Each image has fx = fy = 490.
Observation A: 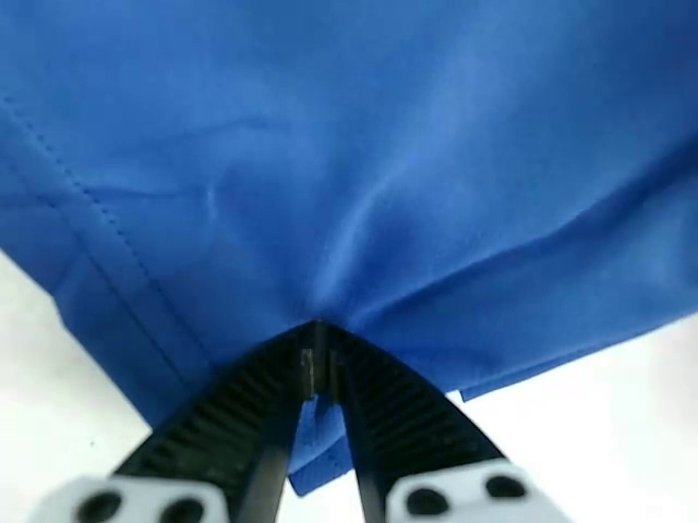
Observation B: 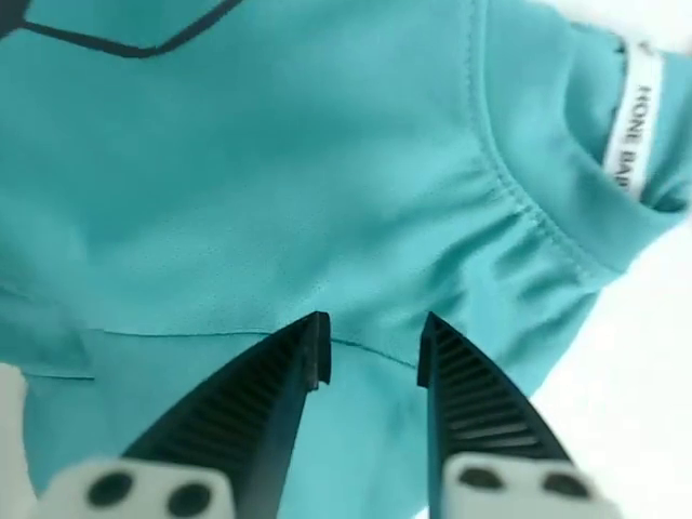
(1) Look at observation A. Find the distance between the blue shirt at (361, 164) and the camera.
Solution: 11.7 cm.
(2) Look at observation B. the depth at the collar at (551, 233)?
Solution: 14.6 cm.
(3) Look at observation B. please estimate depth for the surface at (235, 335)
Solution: 15.1 cm.
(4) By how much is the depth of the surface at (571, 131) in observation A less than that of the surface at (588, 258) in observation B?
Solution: 2.4 cm.
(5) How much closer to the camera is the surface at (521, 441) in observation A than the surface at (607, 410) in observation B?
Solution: 3.2 cm.
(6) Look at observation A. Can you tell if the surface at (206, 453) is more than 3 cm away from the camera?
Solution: Yep.
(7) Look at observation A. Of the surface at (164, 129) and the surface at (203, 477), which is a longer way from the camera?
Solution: The surface at (164, 129).
